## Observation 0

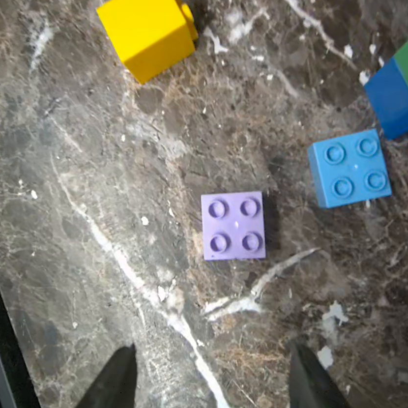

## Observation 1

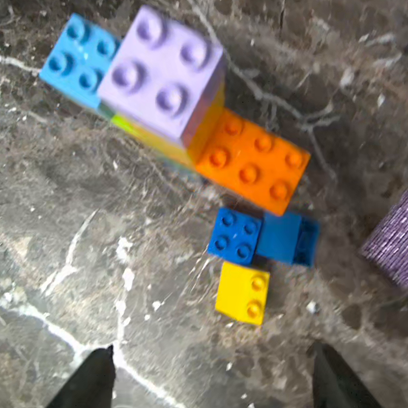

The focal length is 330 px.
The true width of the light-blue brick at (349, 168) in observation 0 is 0.04 meters.
